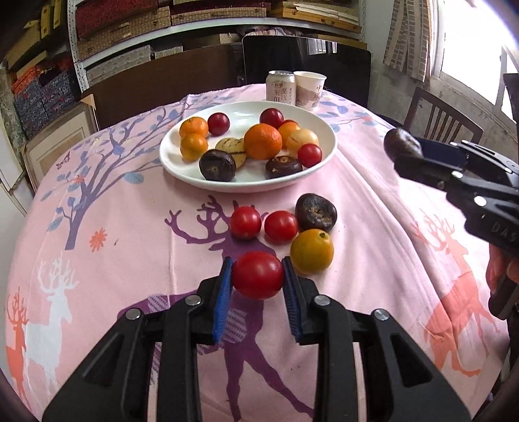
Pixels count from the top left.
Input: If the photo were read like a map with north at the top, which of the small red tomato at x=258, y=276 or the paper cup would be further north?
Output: The paper cup.
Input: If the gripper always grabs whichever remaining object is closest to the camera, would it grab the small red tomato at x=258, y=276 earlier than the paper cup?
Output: Yes.
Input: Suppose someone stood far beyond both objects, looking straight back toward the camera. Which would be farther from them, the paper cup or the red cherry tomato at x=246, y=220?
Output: The red cherry tomato.
